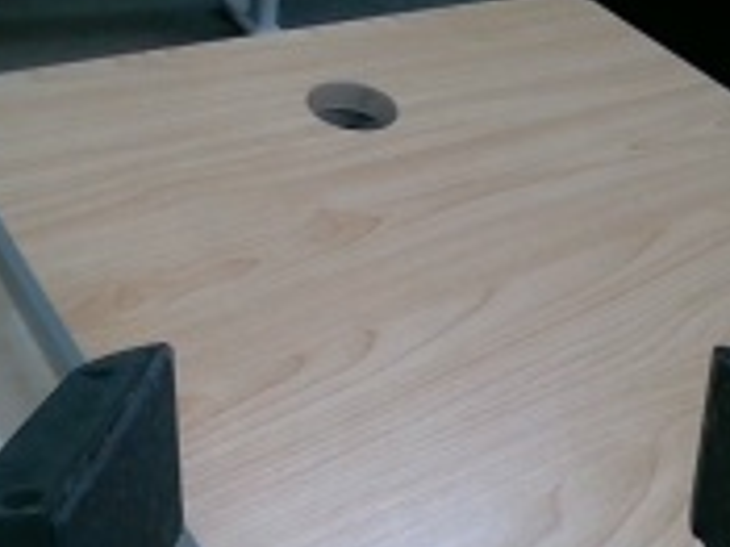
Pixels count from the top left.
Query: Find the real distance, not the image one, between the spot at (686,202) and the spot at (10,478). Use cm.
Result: ~45.7 centimetres.
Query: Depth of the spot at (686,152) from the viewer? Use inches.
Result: ~20.5 inches.
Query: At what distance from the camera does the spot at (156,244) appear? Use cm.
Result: ~38.4 centimetres.
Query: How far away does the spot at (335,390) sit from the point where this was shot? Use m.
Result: ~0.338 metres.
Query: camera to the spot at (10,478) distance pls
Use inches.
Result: ~2.8 inches.
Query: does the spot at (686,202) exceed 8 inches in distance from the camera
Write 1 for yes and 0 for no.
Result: 1
